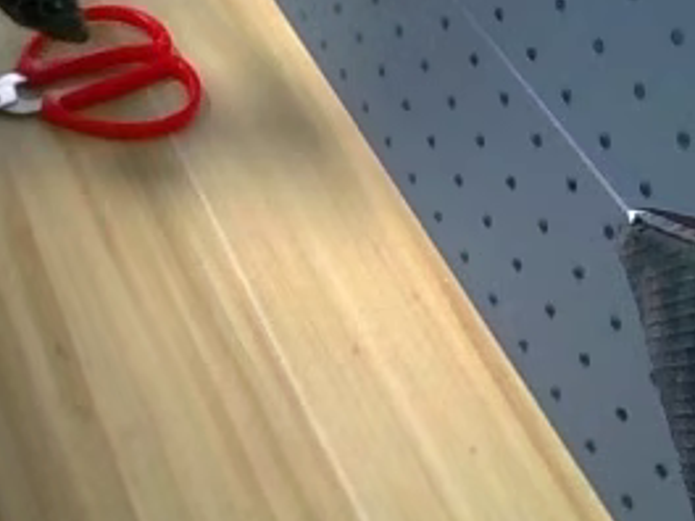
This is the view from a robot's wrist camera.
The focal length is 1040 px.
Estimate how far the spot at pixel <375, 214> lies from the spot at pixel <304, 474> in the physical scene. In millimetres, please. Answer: 143 millimetres
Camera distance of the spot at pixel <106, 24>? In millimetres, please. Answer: 517 millimetres
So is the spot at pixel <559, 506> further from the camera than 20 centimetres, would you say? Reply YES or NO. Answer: YES
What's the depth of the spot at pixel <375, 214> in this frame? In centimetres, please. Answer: 48.9 centimetres
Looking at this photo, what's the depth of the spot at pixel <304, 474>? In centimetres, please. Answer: 39.2 centimetres
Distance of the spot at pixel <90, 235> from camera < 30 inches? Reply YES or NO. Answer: YES
